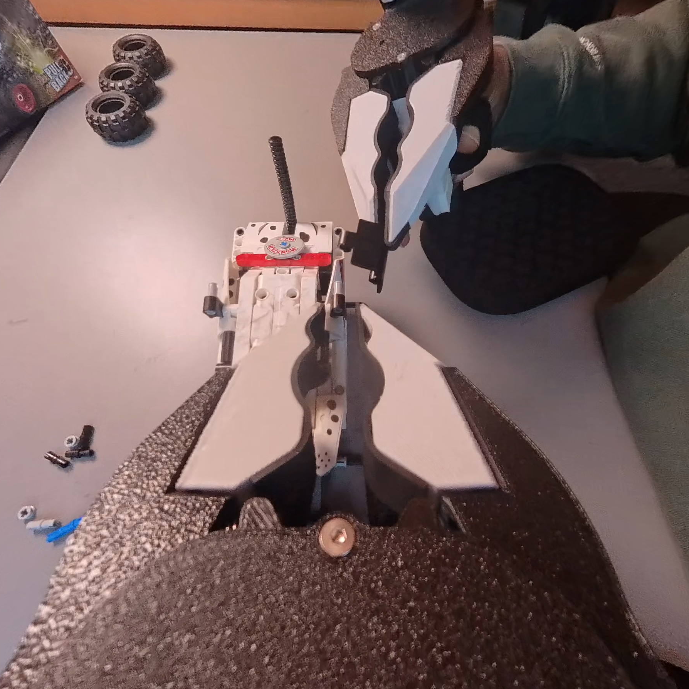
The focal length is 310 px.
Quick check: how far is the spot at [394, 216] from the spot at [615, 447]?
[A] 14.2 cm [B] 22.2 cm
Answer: B
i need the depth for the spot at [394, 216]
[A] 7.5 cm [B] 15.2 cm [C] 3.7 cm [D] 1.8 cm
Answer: B
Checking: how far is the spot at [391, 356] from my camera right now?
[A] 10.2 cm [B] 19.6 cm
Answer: A
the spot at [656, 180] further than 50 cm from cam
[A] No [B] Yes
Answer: A
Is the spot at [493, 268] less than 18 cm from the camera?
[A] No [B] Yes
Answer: A
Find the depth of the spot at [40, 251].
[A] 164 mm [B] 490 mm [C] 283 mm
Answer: C
